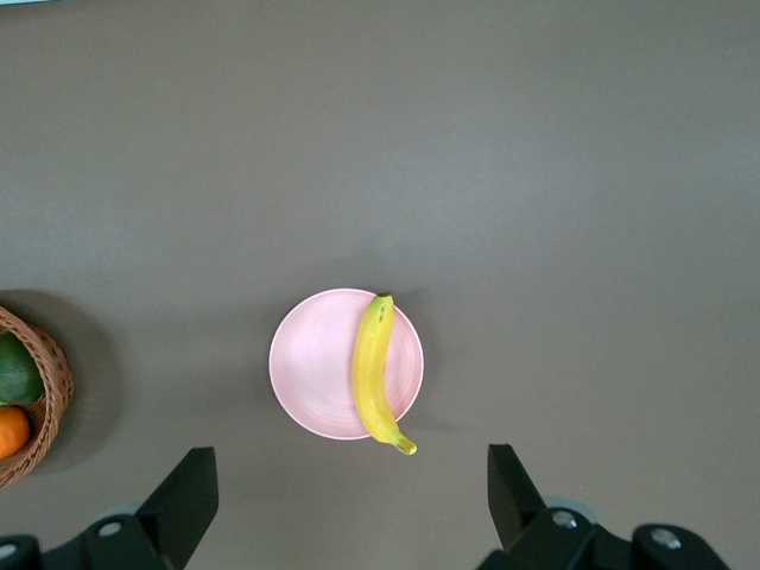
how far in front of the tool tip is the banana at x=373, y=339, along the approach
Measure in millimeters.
Around 391 mm forward.
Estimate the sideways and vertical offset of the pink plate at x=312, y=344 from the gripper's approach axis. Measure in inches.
Go 3.0 in to the left and 2.6 in down.
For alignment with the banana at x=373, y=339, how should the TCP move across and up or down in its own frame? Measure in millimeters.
The sideways and vertical offset from the gripper's axis to the banana at x=373, y=339 is 3 mm to the right and 49 mm down.
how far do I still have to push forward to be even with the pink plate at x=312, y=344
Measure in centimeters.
Approximately 43.1 cm.
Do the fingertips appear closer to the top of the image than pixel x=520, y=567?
Yes.
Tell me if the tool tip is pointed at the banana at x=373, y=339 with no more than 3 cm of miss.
No
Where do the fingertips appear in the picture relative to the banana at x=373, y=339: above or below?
The fingertips appear below the banana at x=373, y=339 in the picture.
